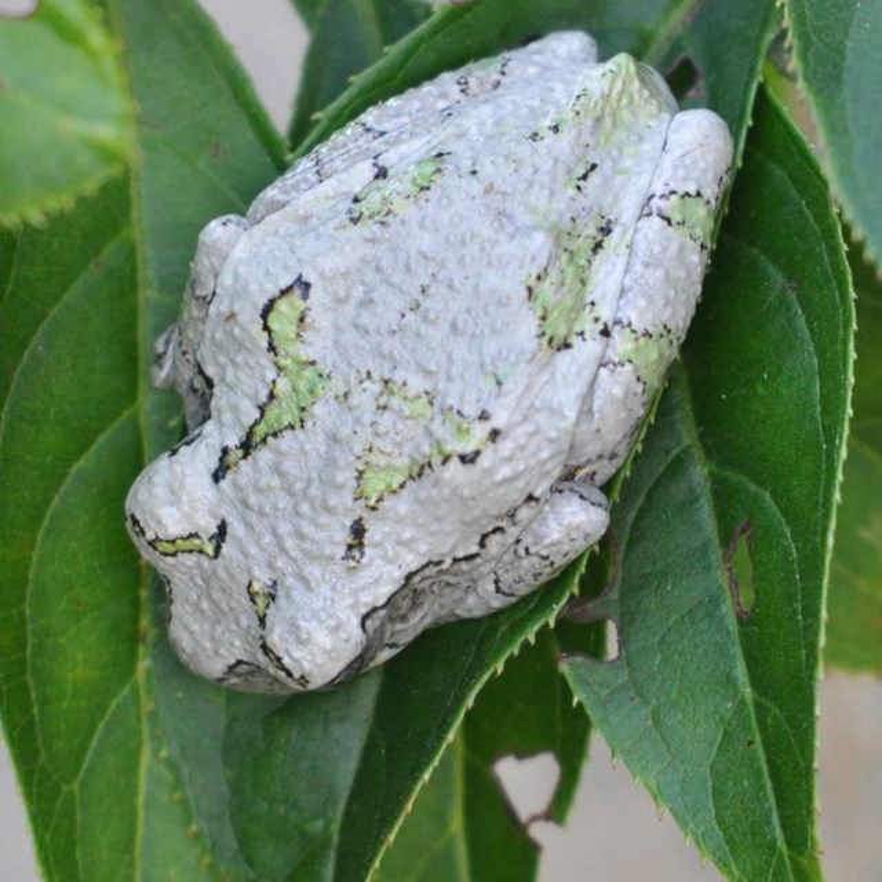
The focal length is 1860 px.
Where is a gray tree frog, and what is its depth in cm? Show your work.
Position in the image: (425, 364)
Opposite edges: (188, 662), (651, 72)
Size in pixels = √((651 - 188)² + (662 - 72)²) = 750 px
Real size ≈ 4.5 cm
Depth = focal length × real size / size in pixels = 1860 × 4.5 / 750 = 11.2 cm
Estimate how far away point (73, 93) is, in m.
0.071
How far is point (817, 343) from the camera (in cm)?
10.5
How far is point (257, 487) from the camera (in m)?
0.112
